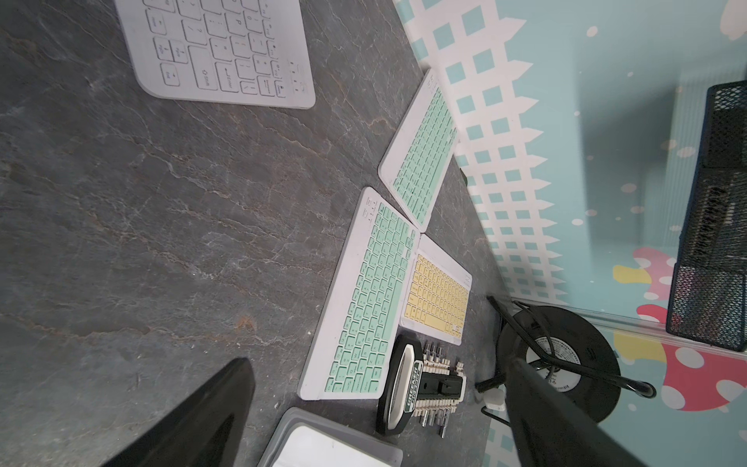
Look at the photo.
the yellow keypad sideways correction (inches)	right: 4.5
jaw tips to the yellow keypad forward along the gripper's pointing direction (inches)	12.6
